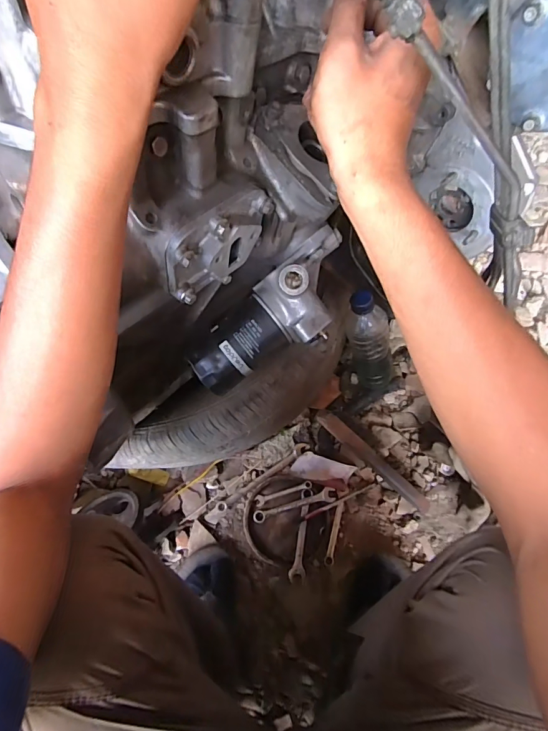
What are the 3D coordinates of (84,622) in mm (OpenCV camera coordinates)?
(-123, 165, 255)

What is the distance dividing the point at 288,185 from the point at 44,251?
0.23 meters

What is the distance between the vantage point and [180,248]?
1.025 feet

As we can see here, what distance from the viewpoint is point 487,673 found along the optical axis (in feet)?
0.86

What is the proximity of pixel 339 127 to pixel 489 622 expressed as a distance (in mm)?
329

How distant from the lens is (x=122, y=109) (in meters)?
0.17

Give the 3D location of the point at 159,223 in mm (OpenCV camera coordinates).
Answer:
(-91, -112, 309)

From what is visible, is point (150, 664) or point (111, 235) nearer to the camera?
point (111, 235)

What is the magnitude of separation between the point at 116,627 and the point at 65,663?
33mm

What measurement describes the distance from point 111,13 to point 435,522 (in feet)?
2.44

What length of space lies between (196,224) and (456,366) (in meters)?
0.22

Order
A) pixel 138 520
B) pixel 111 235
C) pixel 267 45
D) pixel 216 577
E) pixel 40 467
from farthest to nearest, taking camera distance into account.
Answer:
pixel 216 577
pixel 138 520
pixel 267 45
pixel 40 467
pixel 111 235

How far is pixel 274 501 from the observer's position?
664mm

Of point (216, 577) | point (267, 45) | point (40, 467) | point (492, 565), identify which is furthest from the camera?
point (216, 577)

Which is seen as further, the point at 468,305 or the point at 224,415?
the point at 224,415

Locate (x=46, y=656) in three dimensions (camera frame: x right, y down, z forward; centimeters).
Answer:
(-13.8, 17.5, 23.8)

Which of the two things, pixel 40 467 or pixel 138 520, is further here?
pixel 138 520

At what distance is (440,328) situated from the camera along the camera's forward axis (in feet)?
0.83

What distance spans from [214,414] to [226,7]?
1.418ft

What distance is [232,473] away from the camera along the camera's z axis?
2.217ft

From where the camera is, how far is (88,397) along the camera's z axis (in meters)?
0.25

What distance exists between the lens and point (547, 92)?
0.36 metres

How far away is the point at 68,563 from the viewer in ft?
0.85
